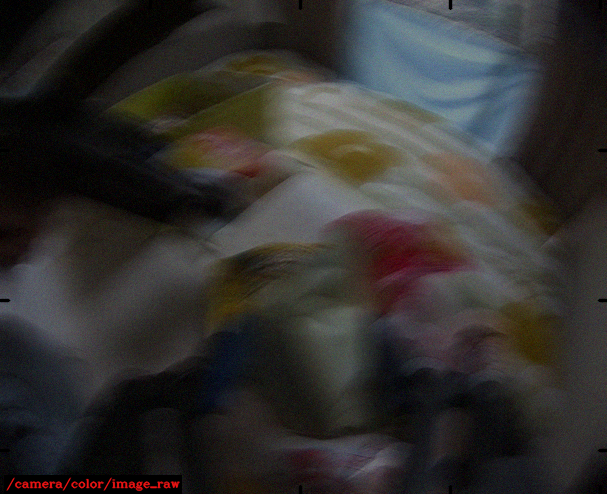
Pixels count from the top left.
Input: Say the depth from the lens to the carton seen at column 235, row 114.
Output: 0.226m
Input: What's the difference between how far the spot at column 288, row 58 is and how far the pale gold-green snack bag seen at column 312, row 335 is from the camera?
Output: 0.913m
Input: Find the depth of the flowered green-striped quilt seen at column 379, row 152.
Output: 0.632m
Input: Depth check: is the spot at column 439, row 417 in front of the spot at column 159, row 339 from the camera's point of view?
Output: Yes
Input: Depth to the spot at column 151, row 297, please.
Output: 0.219m
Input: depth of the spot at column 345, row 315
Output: 0.094m
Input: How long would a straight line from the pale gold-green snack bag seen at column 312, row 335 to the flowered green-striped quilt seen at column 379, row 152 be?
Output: 0.692m
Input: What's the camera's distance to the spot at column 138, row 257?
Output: 0.245m
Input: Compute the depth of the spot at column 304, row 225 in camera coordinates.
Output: 0.266m
